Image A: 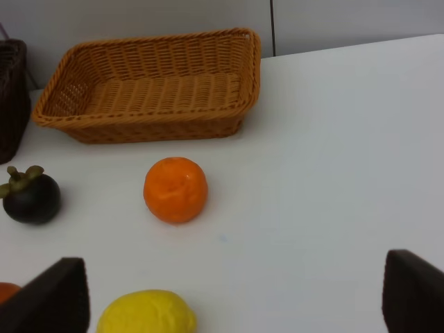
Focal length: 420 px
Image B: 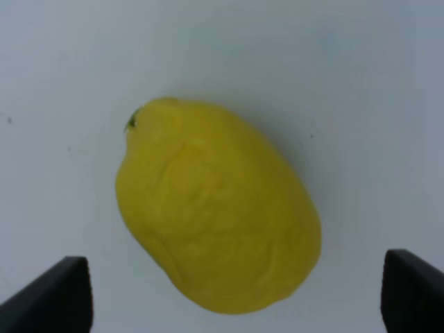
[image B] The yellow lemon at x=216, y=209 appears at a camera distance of 14.4 cm.
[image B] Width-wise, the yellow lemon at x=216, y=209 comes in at 6.5 cm.
